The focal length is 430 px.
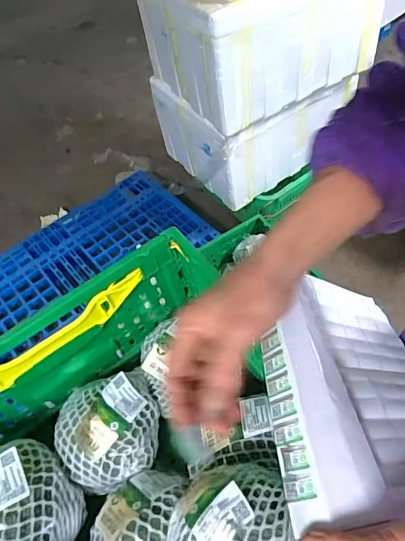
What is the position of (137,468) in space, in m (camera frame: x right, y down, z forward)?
(-0.073, 0.231, 0.553)

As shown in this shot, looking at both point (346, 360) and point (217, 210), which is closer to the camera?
point (346, 360)

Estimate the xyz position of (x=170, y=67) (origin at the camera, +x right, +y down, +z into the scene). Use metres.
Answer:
(-0.097, -0.648, 1.330)

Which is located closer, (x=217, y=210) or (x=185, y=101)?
(x=185, y=101)

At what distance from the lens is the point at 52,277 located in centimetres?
172.6

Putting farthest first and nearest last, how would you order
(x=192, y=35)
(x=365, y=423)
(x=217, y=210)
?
(x=217, y=210) → (x=192, y=35) → (x=365, y=423)

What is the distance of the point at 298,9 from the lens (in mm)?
1093

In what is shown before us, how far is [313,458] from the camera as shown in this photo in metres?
0.349

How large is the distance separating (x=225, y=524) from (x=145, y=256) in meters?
0.295

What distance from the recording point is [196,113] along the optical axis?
4.368 feet

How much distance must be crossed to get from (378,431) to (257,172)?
3.879ft

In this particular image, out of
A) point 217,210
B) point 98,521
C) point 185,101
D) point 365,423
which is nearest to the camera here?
point 365,423

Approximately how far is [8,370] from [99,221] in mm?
1333

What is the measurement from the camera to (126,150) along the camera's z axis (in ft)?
7.192

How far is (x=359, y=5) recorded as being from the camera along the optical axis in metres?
1.185

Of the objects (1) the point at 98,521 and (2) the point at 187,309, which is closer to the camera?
(2) the point at 187,309

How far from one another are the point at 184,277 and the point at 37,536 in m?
0.329

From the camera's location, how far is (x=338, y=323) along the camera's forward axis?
490 mm

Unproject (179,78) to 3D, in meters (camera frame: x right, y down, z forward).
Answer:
(-0.066, -0.607, 1.315)

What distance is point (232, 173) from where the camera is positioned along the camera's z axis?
1.353 metres

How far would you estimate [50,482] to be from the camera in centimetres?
52.5

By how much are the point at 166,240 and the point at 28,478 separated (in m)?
0.300

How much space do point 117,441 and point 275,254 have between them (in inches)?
13.42
